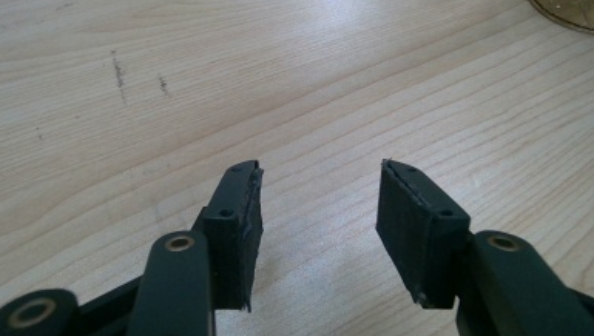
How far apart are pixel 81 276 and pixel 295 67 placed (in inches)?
5.52

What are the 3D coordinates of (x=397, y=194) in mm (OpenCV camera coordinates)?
(26, 7, 88)

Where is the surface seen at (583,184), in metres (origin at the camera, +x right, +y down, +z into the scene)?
(0.127, 0.007, 0.151)

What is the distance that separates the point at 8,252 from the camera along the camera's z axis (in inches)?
5.19

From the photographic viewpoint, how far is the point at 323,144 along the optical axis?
6.27 inches

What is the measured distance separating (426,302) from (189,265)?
0.178 feet

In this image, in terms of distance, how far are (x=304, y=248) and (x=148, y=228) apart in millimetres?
66

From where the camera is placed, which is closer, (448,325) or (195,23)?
(448,325)

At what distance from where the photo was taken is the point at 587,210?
0.145 m

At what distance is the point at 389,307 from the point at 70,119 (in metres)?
0.171

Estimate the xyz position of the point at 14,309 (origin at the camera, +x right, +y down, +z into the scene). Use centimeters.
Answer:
(-4.7, 2.4, 5.4)

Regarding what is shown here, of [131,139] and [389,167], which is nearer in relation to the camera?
[389,167]

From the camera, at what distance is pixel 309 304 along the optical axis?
12.5cm

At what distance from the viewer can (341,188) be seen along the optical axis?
14.8 centimetres

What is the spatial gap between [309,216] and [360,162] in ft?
0.116

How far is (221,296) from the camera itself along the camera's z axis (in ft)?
0.258

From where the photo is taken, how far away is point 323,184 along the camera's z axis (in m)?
0.149

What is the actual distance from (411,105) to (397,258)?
10.4 centimetres

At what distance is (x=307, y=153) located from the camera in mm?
157

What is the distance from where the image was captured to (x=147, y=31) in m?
0.195

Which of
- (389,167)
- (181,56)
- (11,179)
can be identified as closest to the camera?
(389,167)

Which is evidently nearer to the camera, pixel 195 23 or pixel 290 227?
pixel 290 227

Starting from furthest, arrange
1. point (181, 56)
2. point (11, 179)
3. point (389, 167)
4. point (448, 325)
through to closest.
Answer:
1. point (181, 56)
2. point (11, 179)
3. point (448, 325)
4. point (389, 167)
